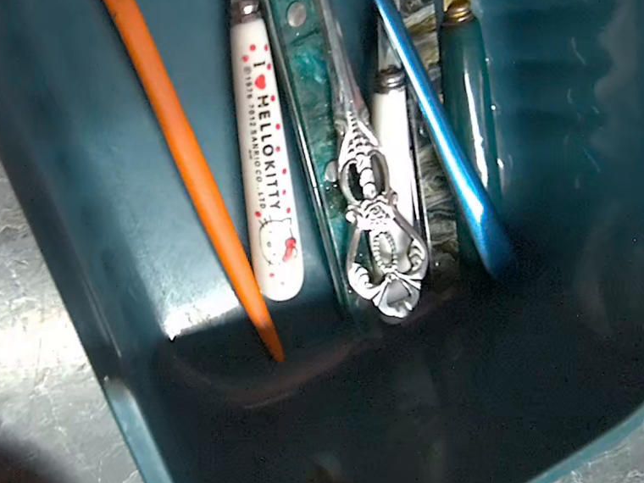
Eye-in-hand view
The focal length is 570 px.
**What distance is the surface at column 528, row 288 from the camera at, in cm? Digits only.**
21.9

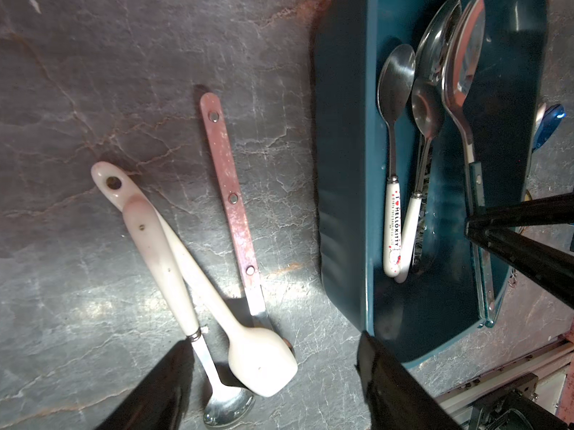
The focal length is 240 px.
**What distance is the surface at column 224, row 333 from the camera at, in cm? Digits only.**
17.1

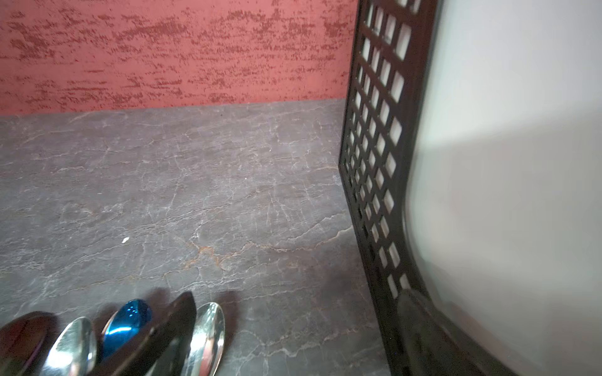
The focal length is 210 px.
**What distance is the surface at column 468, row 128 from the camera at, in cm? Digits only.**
9.4

